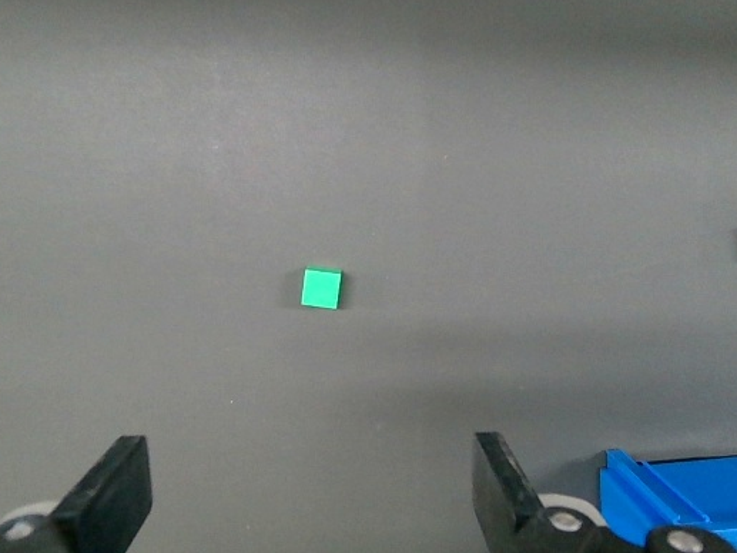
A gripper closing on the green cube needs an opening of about 3.8 centimetres.
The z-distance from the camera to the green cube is 56.1 centimetres.
